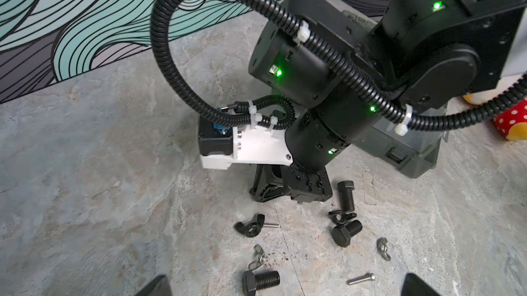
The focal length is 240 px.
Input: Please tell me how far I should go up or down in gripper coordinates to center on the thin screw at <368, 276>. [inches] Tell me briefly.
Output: Move 7 in down.
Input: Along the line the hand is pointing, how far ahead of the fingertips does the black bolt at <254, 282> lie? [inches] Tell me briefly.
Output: About 4 in.
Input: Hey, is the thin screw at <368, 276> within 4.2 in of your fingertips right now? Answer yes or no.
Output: No
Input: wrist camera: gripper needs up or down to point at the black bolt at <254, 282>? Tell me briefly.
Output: In the picture, down.
